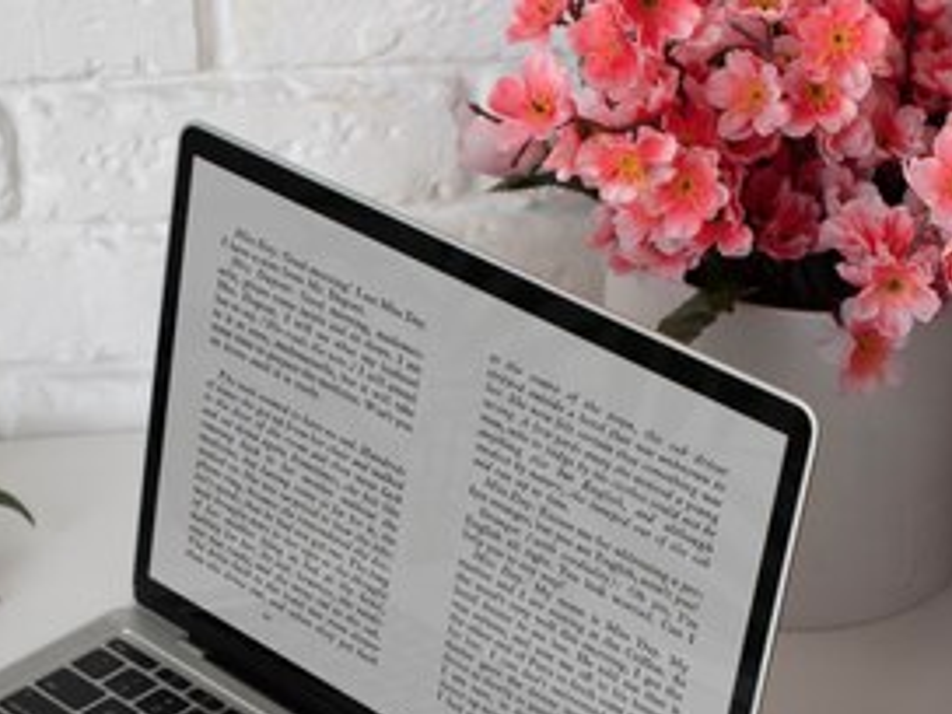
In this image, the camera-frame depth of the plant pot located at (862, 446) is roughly 138.0 centimeters.
